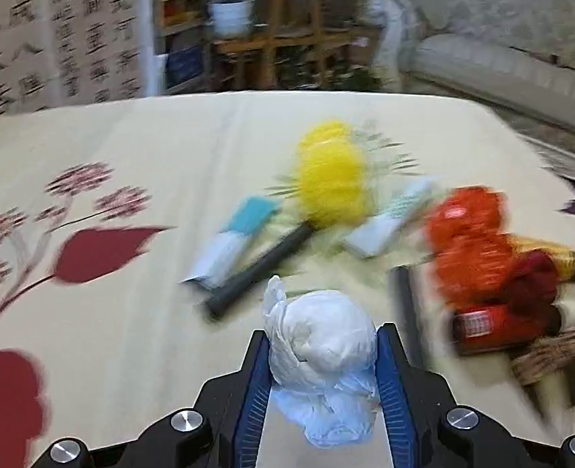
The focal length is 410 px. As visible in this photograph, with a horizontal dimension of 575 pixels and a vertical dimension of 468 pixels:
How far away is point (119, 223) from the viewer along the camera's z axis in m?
0.275

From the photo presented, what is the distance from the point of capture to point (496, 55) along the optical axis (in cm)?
147.0

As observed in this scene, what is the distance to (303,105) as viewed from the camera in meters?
0.451

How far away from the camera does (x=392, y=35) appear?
1647mm

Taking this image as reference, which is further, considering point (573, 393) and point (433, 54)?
point (433, 54)

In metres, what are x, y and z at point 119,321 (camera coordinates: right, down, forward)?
(-0.092, 0.046, 0.207)

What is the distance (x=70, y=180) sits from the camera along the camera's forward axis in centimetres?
32.1

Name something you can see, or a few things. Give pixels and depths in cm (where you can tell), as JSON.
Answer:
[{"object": "teal marker", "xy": [233, 239], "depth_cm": 24.7}, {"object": "yellow mesh ball", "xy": [331, 175]}, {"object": "red bottle", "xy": [498, 326], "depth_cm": 18.1}, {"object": "white crumpled tissue wad", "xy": [323, 346], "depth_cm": 10.7}, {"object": "floral tablecloth", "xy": [62, 164], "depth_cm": 34.5}, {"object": "ribbon", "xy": [551, 357], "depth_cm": 17.3}]

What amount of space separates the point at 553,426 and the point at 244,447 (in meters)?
0.165

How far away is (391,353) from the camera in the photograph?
0.335 feet

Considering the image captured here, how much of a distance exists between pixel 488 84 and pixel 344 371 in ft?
5.686

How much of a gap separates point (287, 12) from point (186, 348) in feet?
4.719

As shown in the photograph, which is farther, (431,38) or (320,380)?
(431,38)

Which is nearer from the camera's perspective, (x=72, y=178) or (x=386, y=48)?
(x=72, y=178)

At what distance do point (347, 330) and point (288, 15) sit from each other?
149.1 cm

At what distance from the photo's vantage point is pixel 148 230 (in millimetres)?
270

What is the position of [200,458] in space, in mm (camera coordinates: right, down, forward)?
(-18, 43, 70)

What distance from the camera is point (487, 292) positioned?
19.8 cm
